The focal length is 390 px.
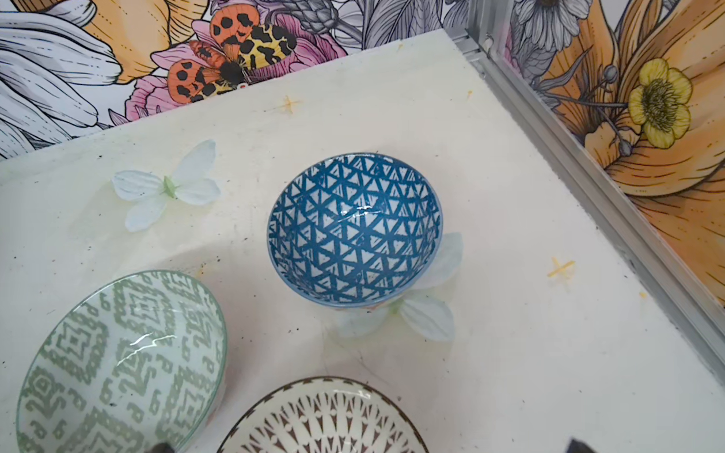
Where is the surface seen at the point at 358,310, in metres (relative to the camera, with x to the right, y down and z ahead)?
(-0.003, 0.059, 0.289)

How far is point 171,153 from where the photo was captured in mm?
407

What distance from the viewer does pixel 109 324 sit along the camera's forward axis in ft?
0.866

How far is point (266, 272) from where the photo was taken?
31.7 centimetres

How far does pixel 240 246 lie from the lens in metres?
0.334

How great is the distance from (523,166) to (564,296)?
4.70 inches

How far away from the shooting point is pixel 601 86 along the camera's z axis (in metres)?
0.371

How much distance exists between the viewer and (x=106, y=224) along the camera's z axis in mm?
363

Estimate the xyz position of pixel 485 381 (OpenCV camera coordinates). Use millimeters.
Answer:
(82, 96, 252)

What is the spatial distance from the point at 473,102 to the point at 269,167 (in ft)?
0.710

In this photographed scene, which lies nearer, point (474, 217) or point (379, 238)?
point (379, 238)

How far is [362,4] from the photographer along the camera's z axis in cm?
45.5

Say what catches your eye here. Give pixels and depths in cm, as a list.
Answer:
- green-grey bowl (118, 379): 26.8 cm
- dark blue bowl (355, 226): 30.9 cm

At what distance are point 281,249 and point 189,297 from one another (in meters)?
0.069

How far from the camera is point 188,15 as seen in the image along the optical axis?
407 millimetres

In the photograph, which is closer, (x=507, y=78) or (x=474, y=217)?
(x=474, y=217)

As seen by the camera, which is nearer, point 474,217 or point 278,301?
point 278,301

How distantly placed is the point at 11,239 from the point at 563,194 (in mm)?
500
